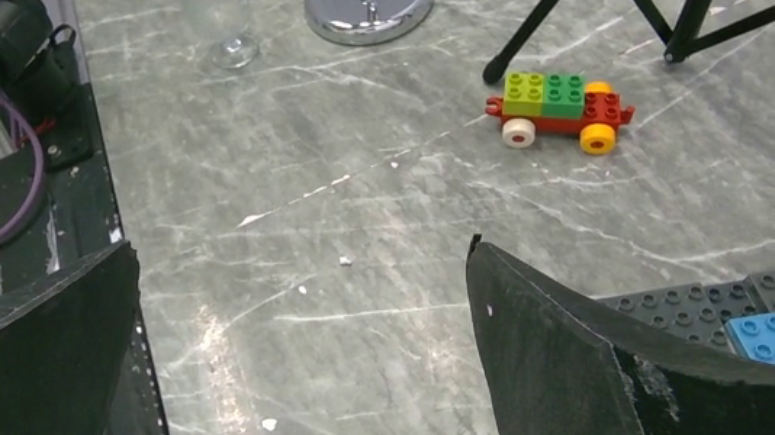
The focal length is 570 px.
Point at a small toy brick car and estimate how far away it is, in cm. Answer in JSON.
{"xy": [537, 102], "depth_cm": 47.4}
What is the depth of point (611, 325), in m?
0.089
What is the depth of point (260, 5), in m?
0.688
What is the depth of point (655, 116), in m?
0.500
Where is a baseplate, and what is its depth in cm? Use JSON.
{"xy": [693, 311], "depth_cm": 38.7}
